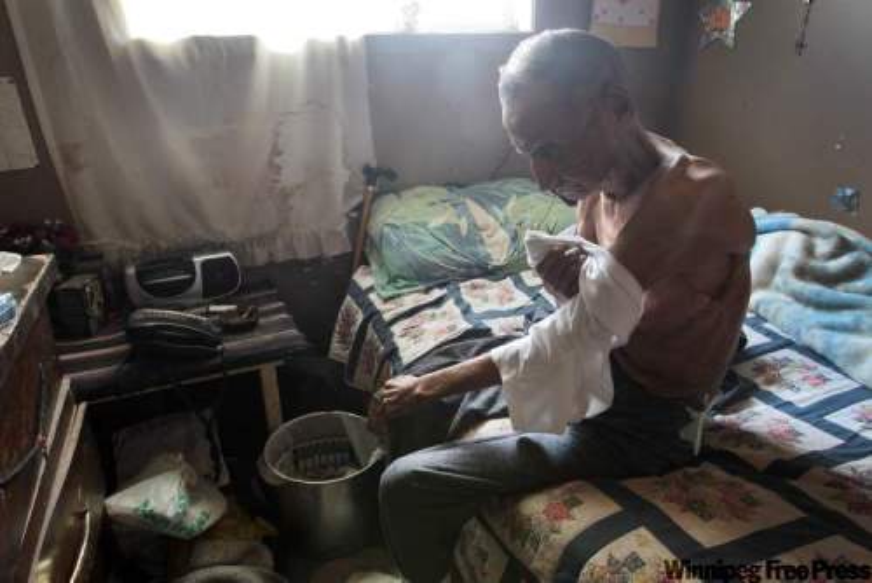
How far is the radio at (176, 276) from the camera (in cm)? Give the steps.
Opposite edges: (125, 287), (242, 275)
Physical size across the line of sight ~ 36.6 cm
Size in the image = sqrt((242 - 125)**2 + (287 - 275)**2) = 118 px
Focal length ~ 600 px
Depth = focal length * physical size / size in the image = 600 * 36.6 / 118 = 186.1 cm
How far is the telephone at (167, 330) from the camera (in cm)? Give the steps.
Opposite edges: (125, 331), (222, 337)
Physical size across the line of sight ~ 24.9 cm
Size in the image = sqrt((222 - 125)**2 + (337 - 331)**2) = 97 px
Depth = focal length * physical size / size in the image = 600 * 24.9 / 97 = 154.0 cm
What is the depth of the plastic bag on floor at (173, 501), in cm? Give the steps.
Opposite edges: (115, 521), (189, 462)
Physical size across the line of sight ~ 22.0 cm
Size in the image = sqrt((189 - 115)**2 + (521 - 462)**2) = 95 px
Depth = focal length * physical size / size in the image = 600 * 22.0 / 95 = 138.9 cm
